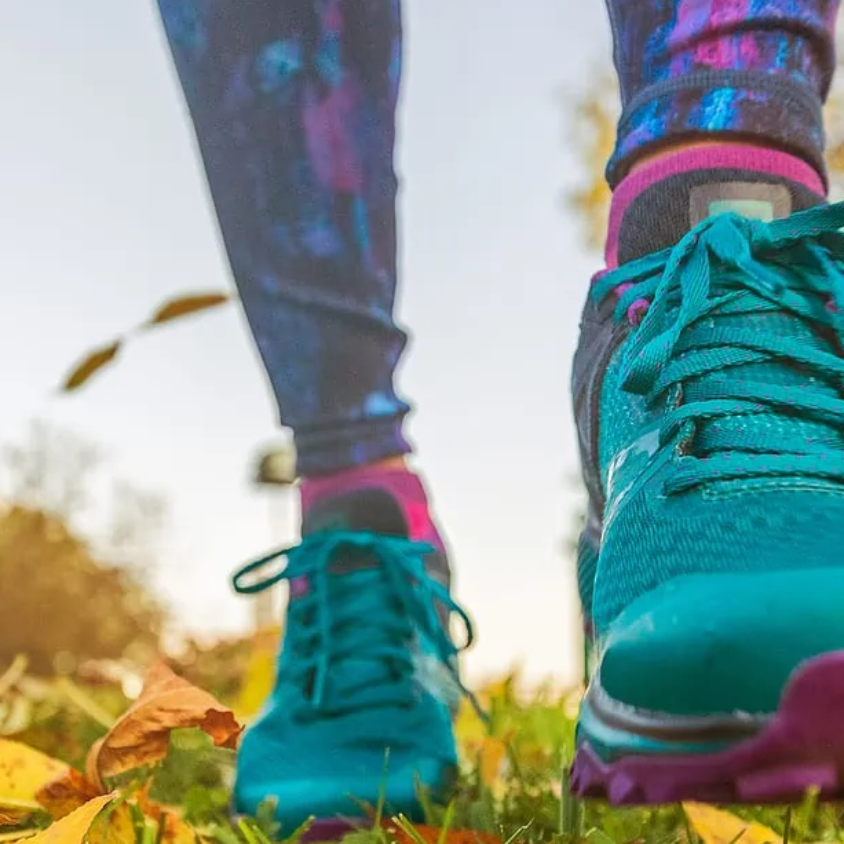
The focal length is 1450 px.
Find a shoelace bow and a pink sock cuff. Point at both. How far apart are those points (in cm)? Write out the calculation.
Shoelace bow: pixel (830, 350), depth ~ 35.6 cm
Pink sock cuff: pixel (711, 163), depth ~ 37.4 cm
Difference in the image plane ~ 5.7 cm
Depth difference = 37.4 - 35.6 = 1.8 cm
Total distance = sqrt(difference in the image plane**2 + depth difference**2) = sqrt(5.7**2 + 1.8**2) = 6.0 cm
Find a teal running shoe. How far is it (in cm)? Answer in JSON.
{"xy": [797, 540], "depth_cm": 30.4}
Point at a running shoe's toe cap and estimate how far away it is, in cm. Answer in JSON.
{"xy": [810, 621], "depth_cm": 28.6}
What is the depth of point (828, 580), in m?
0.292
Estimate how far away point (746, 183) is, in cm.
37.3
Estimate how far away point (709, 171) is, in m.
0.374
